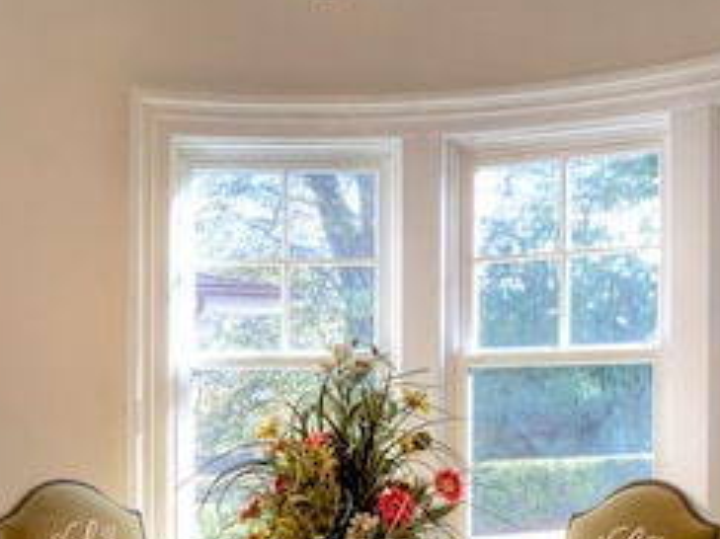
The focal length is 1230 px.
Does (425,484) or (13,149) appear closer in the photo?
(425,484)

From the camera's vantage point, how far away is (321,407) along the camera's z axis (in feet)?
7.19

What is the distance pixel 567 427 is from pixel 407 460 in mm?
1479

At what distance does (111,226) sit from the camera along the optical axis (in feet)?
11.9

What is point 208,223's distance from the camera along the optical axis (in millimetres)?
3813

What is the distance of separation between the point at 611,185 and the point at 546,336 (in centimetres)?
48

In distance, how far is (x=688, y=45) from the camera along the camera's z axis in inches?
135

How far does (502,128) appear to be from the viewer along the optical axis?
12.1 ft

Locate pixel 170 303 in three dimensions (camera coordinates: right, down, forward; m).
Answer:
(-0.57, 0.11, 3.67)

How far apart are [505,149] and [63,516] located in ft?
5.65

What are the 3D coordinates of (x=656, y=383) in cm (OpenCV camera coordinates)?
(84, 33, 348)

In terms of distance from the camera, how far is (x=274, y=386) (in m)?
3.76

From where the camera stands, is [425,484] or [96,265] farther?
[96,265]

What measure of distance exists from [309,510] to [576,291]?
1.73 metres

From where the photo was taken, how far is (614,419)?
11.7 feet

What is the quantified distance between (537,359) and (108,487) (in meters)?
1.32

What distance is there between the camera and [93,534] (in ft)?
9.77

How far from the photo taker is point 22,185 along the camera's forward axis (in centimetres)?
349

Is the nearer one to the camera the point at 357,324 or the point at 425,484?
the point at 425,484

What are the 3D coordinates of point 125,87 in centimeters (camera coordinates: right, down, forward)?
(-69, -53, 368)

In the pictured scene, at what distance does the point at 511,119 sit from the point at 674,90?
0.48m
